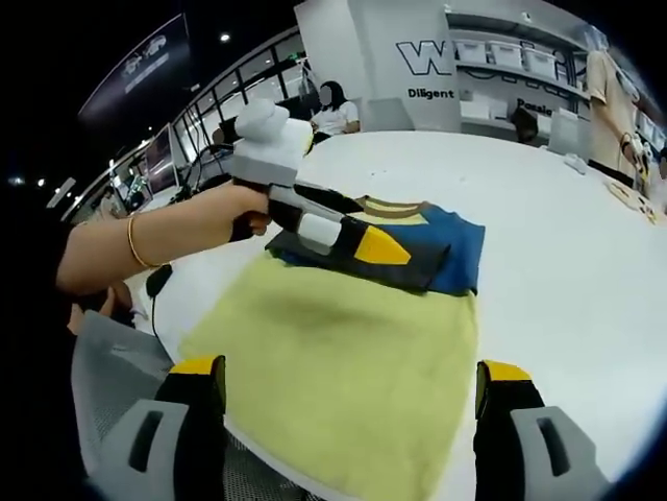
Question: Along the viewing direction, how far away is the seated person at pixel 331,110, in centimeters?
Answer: The camera is separated from the seated person at pixel 331,110 by 165.7 cm.

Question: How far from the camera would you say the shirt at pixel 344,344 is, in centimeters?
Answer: The shirt at pixel 344,344 sits 22.2 cm from the camera.

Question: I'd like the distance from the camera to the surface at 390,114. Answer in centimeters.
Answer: From where the picture was taken, the surface at 390,114 is about 169.8 cm away.

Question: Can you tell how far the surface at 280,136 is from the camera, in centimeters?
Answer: The surface at 280,136 appears at a camera distance of 15.5 cm.

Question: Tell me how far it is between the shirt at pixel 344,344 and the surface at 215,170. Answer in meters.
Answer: The actual distance between the shirt at pixel 344,344 and the surface at 215,170 is close to 2.851 m.

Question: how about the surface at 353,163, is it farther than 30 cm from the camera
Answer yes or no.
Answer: yes

